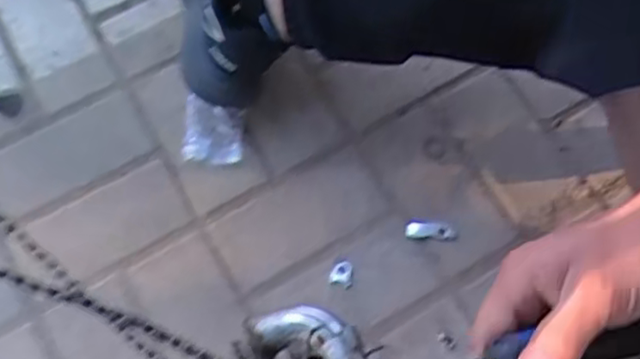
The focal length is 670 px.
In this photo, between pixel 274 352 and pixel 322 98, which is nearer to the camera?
pixel 274 352

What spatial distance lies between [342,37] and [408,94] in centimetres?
22.0

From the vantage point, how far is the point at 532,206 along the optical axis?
0.745 meters

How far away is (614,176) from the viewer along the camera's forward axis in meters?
0.758

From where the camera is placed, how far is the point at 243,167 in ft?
2.446

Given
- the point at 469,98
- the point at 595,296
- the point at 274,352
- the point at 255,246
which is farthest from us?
the point at 469,98

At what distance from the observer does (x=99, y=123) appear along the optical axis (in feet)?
2.527

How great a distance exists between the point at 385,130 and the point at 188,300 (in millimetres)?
287

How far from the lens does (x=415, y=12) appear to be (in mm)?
494

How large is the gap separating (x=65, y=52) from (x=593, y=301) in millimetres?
668

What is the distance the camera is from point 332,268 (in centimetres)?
71.3

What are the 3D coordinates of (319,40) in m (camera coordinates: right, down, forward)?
(0.000, -0.133, 0.642)

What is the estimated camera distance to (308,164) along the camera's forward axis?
2.447ft

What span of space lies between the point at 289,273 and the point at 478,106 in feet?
1.000

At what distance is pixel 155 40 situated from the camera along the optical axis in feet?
2.447

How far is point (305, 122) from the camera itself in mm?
750

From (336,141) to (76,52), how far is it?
0.324 metres

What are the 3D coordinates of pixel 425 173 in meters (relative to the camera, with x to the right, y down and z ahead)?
(0.119, -0.006, 0.755)

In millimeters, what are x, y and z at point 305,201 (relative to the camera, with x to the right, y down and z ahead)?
(-15, 24, 721)

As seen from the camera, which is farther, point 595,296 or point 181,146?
point 181,146

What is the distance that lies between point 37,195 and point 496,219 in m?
0.531

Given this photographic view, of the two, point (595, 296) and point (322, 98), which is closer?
point (595, 296)

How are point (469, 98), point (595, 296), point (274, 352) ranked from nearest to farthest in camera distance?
point (595, 296), point (274, 352), point (469, 98)
